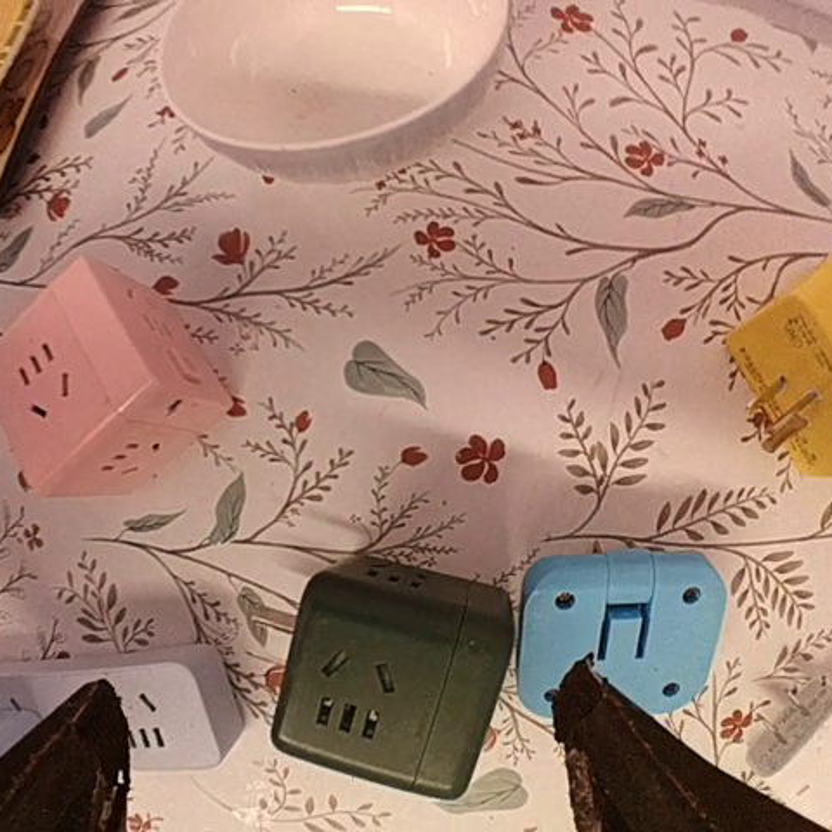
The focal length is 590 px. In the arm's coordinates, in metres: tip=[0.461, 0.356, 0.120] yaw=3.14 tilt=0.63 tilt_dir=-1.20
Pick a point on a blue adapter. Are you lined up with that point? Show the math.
Blue adapter: pixel (626, 628)
Spot straight below the gripper: (390, 644)
Gap right in the image ≈ 0.066 m
Gap up in the image ≈ -0.006 m (measured parallel to the ground, though from here the point appears above the landing spot)
Image right, in the arm's axes = (cos(yaw), sin(yaw)) = (cos(3.14), sin(3.14)) = (-1.000, 0.002)
Image up, in the arm's axes = (-sin(yaw), cos(yaw)) = (-0.002, -1.000)
Move = gap right × image right + gap up × image up = 0.066 × (-1.000, 0.002) + (-0.006) × (-0.002, -1.000) = (-0.066, 0.006) m
Target = tip + move = (0.461, 0.356) + (-0.066, 0.006) = (0.395, 0.362) m
Distance to move = √((-0.066)² + 0.006²) = 0.066 m
Lined up (within 0.02 m)? 0.066 ≥ 0.02, so no
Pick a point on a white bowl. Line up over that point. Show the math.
White bowl: pixel (330, 71)
Spot straight below the gripper: (390, 644)
Gap right in the image ≈ -0.021 m
Gap up in the image ≈ 0.201 m
Image right, in the arm's axes = (cos(yaw), sin(yaw)) = (cos(3.14), sin(3.14)) = (-1.000, 0.002)
Image up, in the arm's axes = (-sin(yaw), cos(yaw)) = (-0.002, -1.000)
Move = gap right × image right + gap up × image up = -0.021 × (-1.000, 0.002) + 0.201 × (-0.002, -1.000) = (0.021, -0.201) m
Target = tip + move = (0.461, 0.356) + (0.021, -0.201) = (0.482, 0.155) m
Distance to move = √(0.021² + (-0.201)²) = 0.202 m
Already lined up (within 0.02 m)? 0.202 ≥ 0.02, so no
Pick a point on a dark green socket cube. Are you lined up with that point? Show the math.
Dark green socket cube: pixel (390, 678)
Spot straight below the gripper: (390, 644)
Gap right in the image ≈ 0.000 m
Gap up in the image ≈ -0.009 m
Image right, in the arm's axes = (cos(yaw), sin(yaw)) = (cos(3.14), sin(3.14)) = (-1.000, 0.002)
Image up, in the arm's axes = (-sin(yaw), cos(yaw)) = (-0.002, -1.000)
Move = gap right × image right + gap up × image up = 0.000 × (-1.000, 0.002) + (-0.009) × (-0.002, -1.000) = (0.000, 0.009) m
Target = tip + move = (0.461, 0.356) + (0.000, 0.009) = (0.461, 0.365) m
Distance to move = √(0.000² + 0.009²) = 0.009 m
Lined up (within 0.02 m)? 0.009 < 0.02, so yes
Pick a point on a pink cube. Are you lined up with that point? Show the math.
Pink cube: pixel (104, 377)
Spot straight below the gripper: (390, 644)
Gap right in the image ≈ -0.083 m
Gap up in the image ≈ 0.075 m
Image right, in the arm's axes = (cos(yaw), sin(yaw)) = (cos(3.14), sin(3.14)) = (-1.000, 0.002)
Image up, in the arm's axes = (-sin(yaw), cos(yaw)) = (-0.002, -1.000)
Move = gap right × image right + gap up × image up = -0.083 × (-1.000, 0.002) + 0.075 × (-0.002, -1.000) = (0.083, -0.075) m
Target = tip + move = (0.461, 0.356) + (0.083, -0.075) = (0.544, 0.281) m
Distance to move = √(0.083² + (-0.075)²) = 0.112 m
Lined up (within 0.02 m)? 0.112 ≥ 0.02, so no
